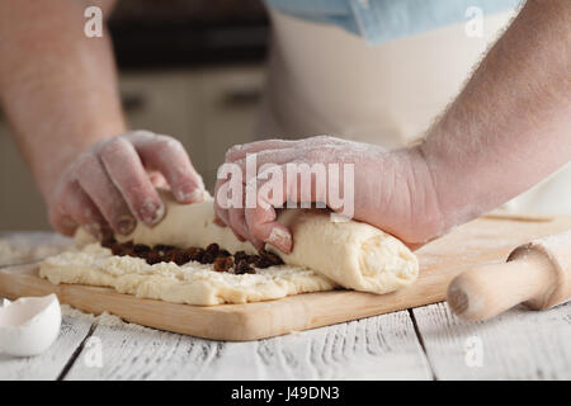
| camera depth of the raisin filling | 74.8 centimetres. |
